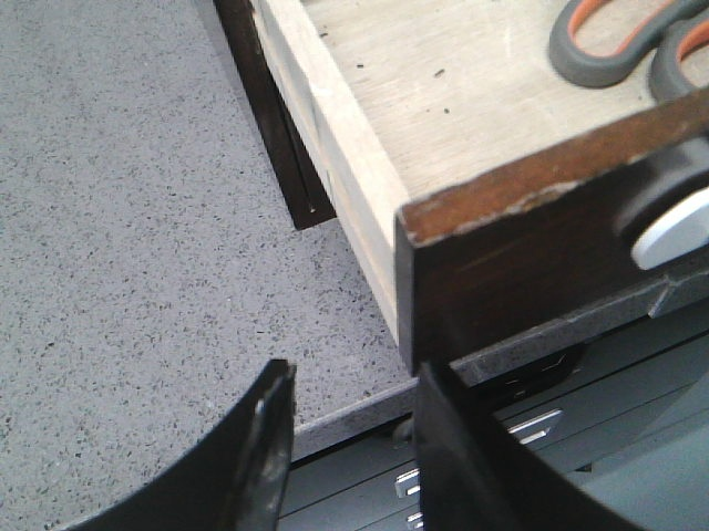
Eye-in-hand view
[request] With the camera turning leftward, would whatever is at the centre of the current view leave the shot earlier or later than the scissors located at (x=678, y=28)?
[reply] later
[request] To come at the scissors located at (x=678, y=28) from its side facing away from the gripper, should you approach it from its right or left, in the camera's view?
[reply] right
